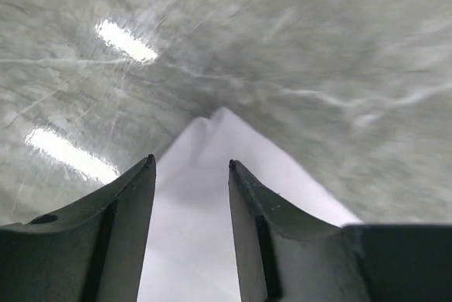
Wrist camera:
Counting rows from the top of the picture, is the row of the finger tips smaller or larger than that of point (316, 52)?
Larger.

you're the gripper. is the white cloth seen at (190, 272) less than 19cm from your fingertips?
Yes.

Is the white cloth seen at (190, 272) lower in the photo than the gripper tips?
Yes.

